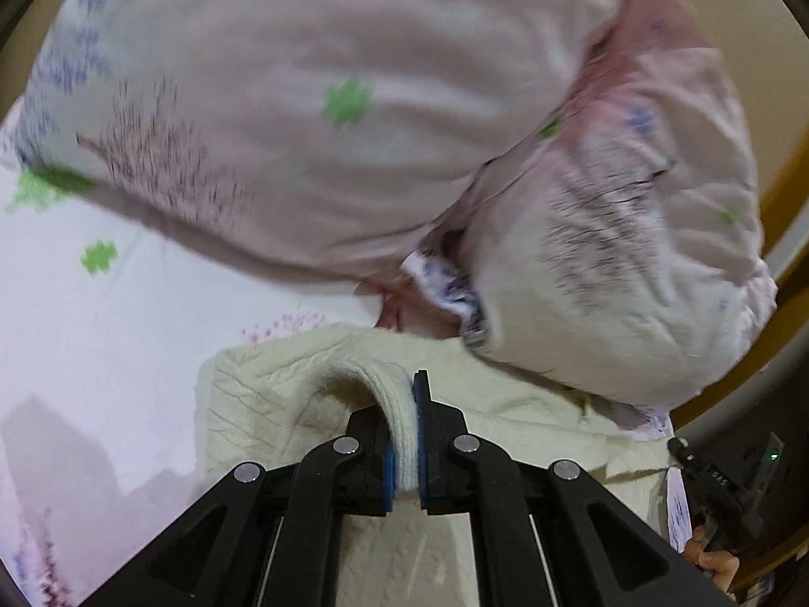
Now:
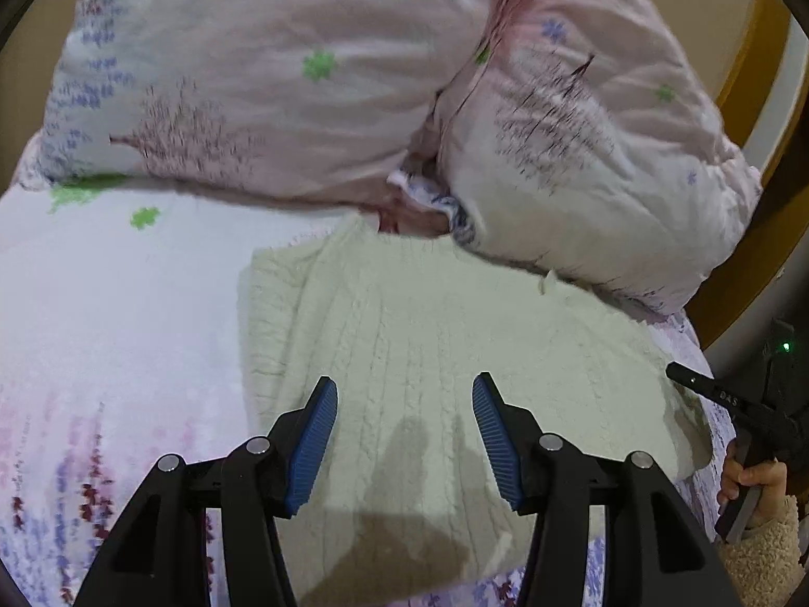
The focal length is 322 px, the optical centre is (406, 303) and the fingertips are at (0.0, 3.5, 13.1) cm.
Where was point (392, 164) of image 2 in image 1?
[411, 242]
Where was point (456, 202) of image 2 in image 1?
[475, 302]
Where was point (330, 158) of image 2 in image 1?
[336, 230]
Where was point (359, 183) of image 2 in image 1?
[367, 262]
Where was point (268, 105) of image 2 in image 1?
[266, 147]
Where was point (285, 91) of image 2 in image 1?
[292, 132]
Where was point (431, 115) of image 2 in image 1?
[470, 188]
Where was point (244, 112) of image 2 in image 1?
[232, 149]
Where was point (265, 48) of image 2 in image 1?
[278, 61]
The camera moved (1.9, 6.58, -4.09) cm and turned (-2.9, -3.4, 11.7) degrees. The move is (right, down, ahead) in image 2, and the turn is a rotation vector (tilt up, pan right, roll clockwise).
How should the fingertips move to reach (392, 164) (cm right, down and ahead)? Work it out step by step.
Same point in image 1: (411, 242)
Lens distortion: too large to triangulate
Estimated depth ~ 26.1 cm
Right of the camera ~ -1.2 cm
Down from the camera ~ -12.1 cm
From the fingertips = (right, down, depth) - fingertips = (-1.2, -12.1, 26.1) - (0.0, 3.5, 13.1) = (-1.2, -15.6, 13.0) cm
Between the fingers? no
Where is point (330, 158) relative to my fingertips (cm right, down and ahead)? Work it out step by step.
Same point in image 1: (336, 230)
Lens distortion: too large to triangulate
Estimated depth ~ 22.0 cm
Right of the camera ~ -5.7 cm
Down from the camera ~ -10.9 cm
From the fingertips = (right, down, depth) - fingertips = (-5.7, -10.9, 22.0) - (0.0, 3.5, 13.1) = (-5.7, -14.4, 8.9) cm
Between the fingers? no
